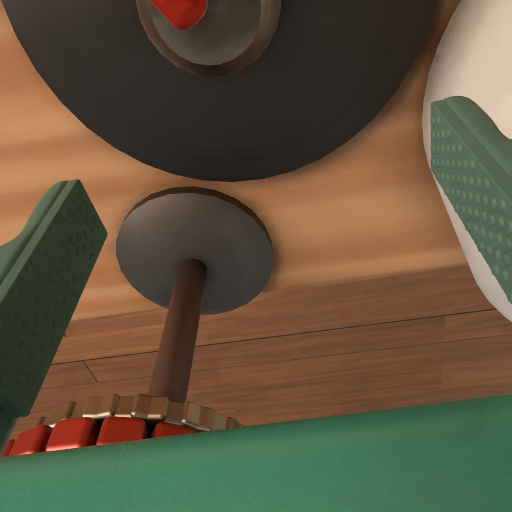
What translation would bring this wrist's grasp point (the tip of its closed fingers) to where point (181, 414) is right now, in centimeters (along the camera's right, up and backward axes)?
(-2.7, -8.5, -3.5)

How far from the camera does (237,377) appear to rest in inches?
68.03

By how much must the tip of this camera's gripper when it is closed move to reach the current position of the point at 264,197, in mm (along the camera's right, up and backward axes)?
(6, 13, -161)

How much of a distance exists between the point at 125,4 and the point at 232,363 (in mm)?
1540

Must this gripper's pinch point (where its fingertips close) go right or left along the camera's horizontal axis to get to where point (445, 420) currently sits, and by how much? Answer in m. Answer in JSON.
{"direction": "right", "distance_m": 0.019}

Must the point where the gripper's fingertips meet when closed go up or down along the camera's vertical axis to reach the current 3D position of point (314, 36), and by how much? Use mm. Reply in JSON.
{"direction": "up", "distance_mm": 82}

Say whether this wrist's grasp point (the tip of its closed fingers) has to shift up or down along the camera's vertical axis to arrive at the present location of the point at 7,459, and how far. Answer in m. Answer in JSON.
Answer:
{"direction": "down", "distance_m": 0.048}

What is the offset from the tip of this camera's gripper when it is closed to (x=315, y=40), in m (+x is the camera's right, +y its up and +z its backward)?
(0.030, 0.080, -0.086)

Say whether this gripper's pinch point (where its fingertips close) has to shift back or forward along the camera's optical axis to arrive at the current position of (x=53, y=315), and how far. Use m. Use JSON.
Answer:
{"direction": "back", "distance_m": 0.024}

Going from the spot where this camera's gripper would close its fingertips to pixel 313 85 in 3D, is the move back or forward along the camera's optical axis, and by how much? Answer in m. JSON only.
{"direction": "forward", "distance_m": 0.099}

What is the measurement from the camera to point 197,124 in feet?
0.849

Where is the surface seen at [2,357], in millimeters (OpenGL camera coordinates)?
(-53, -21, -99)

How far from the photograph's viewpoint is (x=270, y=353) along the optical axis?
64.47 inches

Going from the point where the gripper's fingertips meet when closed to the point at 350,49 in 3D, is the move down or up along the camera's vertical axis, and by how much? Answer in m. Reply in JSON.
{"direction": "up", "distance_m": 0.077}

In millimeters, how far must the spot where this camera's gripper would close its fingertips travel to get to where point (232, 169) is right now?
134

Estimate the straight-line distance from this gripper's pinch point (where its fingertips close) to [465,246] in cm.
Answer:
11.4

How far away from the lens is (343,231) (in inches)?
12.63

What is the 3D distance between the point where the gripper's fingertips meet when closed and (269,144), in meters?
0.127

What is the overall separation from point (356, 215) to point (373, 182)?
26 millimetres

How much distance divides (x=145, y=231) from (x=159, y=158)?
0.180 ft
